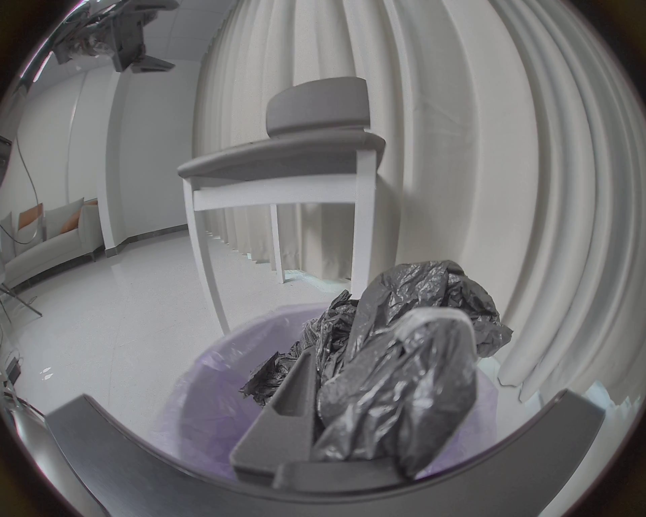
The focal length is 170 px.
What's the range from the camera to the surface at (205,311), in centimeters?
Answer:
54.1 centimeters.
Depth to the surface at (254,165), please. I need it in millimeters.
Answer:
234 millimeters.
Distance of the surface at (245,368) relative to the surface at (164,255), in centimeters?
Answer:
159.2 centimeters.
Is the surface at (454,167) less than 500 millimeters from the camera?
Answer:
Yes.
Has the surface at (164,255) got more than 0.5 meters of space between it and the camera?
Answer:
Yes.
